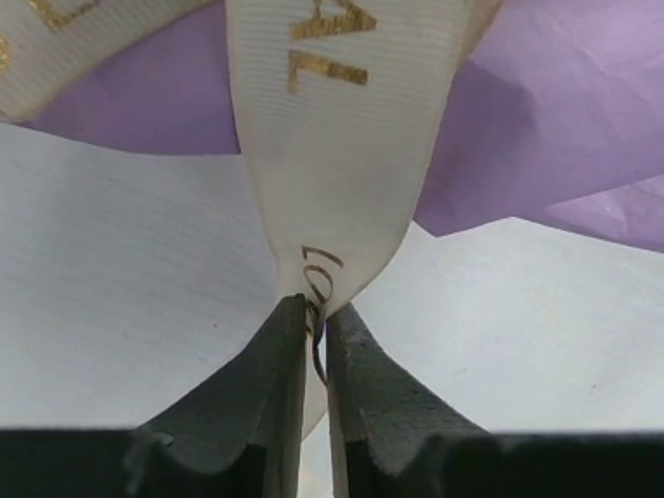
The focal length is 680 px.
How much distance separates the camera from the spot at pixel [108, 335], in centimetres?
Approximately 15.9 centimetres.

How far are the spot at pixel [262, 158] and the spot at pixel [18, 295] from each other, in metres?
I get 0.091 metres.

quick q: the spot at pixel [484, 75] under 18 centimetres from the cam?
Yes

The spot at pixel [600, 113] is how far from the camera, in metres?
Looks like 0.081 metres.

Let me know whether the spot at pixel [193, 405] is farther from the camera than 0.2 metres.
No

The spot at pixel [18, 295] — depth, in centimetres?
That's 15.3 centimetres.

